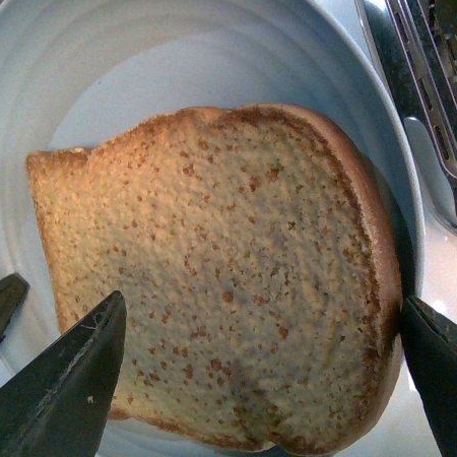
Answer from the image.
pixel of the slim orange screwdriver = no slim orange screwdriver in this image
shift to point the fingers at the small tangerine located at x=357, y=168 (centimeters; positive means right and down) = not found
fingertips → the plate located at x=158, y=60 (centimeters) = 10.5
